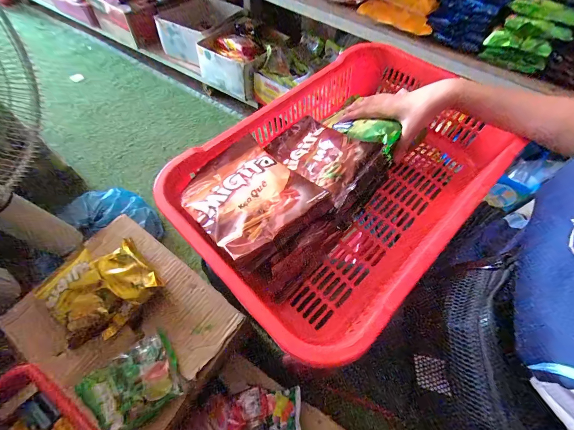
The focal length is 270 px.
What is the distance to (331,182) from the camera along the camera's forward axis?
13.49 inches

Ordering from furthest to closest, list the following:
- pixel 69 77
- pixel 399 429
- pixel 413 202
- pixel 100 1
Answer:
pixel 69 77
pixel 100 1
pixel 399 429
pixel 413 202

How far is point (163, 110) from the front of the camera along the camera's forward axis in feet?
3.98

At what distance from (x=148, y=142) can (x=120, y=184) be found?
0.742 feet

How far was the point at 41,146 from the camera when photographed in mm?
925

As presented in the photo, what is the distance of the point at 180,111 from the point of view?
123.8 centimetres

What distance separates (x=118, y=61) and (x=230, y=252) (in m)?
1.43

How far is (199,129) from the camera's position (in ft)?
3.99

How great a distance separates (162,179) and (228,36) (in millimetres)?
1002

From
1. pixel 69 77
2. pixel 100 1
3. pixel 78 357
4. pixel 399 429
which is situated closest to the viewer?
pixel 78 357

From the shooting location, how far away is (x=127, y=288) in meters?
0.52

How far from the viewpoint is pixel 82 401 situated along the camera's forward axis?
47.0 centimetres

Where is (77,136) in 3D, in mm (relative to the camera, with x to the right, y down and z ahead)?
(-846, -318, 1076)

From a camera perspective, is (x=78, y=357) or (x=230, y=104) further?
(x=230, y=104)

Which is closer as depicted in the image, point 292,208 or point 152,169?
point 292,208

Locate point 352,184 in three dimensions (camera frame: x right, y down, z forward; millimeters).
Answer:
(84, -39, 338)

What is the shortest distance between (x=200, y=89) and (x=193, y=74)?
0.08 meters

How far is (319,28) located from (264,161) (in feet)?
3.65

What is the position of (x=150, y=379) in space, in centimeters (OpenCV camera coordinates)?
(-24.4, 29.5, 47.7)

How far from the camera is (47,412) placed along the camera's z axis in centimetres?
47.1

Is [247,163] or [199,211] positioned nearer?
[199,211]

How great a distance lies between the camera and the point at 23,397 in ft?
1.54

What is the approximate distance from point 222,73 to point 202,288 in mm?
877
